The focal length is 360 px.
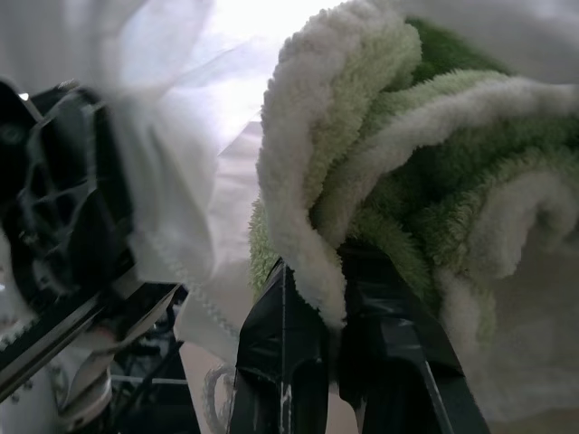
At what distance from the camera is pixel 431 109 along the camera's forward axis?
0.063m

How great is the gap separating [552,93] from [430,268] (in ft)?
0.132

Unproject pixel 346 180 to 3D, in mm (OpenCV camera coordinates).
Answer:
(11, -7, 64)

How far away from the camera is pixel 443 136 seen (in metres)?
0.065

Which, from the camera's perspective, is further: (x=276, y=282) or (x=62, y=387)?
(x=62, y=387)

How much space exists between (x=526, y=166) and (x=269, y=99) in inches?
2.00

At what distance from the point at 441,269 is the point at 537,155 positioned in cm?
2.9

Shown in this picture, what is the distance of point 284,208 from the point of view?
58 mm

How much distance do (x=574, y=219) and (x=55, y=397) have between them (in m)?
0.265

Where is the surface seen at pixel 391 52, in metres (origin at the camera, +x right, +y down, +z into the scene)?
(0.021, -0.032, 0.068)

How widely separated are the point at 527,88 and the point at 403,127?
0.026m

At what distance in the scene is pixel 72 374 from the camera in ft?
0.672

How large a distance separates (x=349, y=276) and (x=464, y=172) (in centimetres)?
3.4

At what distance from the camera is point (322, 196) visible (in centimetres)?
6.6

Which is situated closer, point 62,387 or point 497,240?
point 497,240

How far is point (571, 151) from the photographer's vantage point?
6.9cm

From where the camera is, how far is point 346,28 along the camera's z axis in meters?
0.063

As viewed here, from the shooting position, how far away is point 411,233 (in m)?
0.079

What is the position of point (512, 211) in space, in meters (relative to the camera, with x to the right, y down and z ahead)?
(0.044, -0.001, 0.069)

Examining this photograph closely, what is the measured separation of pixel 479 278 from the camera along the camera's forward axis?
0.074 metres
